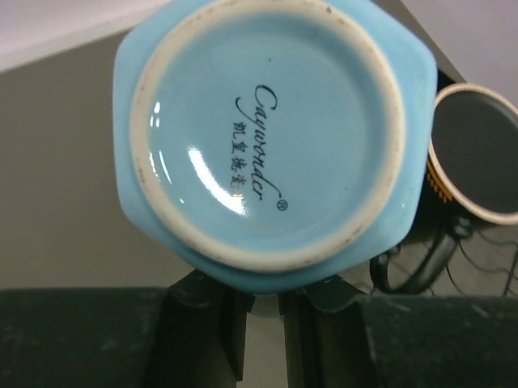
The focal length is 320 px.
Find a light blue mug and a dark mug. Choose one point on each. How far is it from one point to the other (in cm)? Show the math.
Light blue mug: at (272, 119), depth ≈ 7.5 cm
Dark mug: at (470, 186), depth ≈ 20.0 cm
Offset across the image ≈ 13.1 cm
Depth offset = 20.0 − 7.5 = 12.5 cm
Distance = √(offset across the image² + depth offset²) = √(13.1² + 12.5²) = 18.1 cm
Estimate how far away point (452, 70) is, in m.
0.428
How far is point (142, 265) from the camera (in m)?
0.110
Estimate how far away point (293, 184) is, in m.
0.075
